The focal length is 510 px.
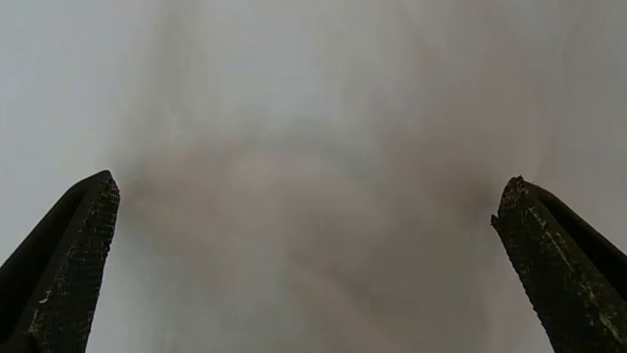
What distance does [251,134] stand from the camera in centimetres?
17.6

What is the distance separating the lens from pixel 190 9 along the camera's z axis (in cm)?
19.3

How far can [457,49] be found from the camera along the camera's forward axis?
15.1 cm

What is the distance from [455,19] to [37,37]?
18.5 centimetres

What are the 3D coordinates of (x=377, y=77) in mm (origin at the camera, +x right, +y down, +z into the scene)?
(19, -30, 161)

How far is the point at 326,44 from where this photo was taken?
0.168 m

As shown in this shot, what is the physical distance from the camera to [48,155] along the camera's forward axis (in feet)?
0.705

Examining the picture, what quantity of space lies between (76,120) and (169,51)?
0.054m

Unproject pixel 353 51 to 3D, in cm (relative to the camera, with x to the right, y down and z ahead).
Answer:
(1.2, -3.9, 16.4)

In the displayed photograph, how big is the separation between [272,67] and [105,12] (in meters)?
0.090

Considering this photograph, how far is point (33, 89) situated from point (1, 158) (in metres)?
0.037

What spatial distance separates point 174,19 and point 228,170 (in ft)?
0.213

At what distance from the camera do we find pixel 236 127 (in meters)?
0.178

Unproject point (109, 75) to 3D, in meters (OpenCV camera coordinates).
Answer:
(-0.083, -0.041, 0.205)

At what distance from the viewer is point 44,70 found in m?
0.224

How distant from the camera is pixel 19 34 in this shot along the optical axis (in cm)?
23.7

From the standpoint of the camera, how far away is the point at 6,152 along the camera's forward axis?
0.750 feet
